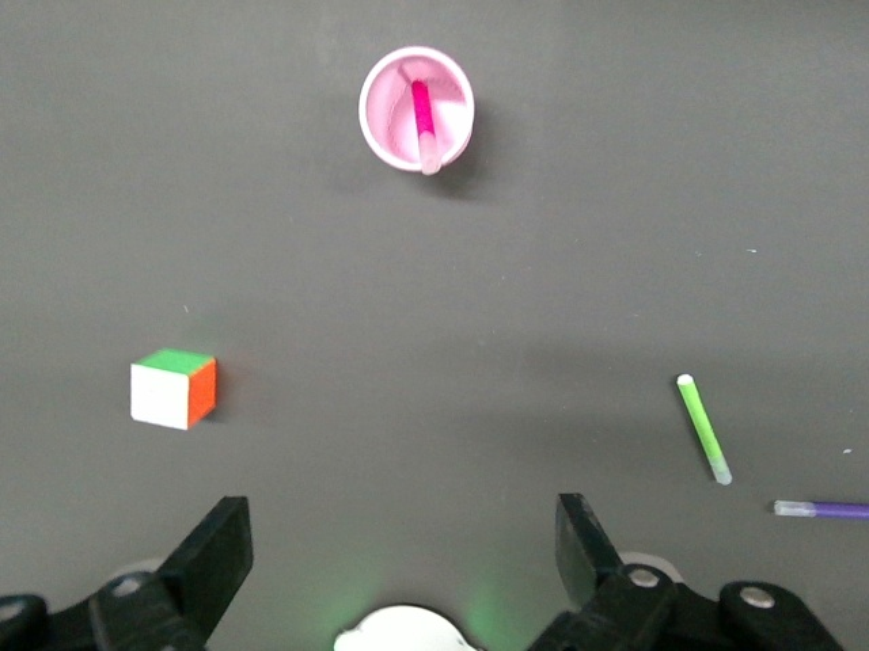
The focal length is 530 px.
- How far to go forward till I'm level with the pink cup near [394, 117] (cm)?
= 35.2
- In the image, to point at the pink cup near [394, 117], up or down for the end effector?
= up
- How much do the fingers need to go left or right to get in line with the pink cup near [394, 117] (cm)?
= 3.2 left
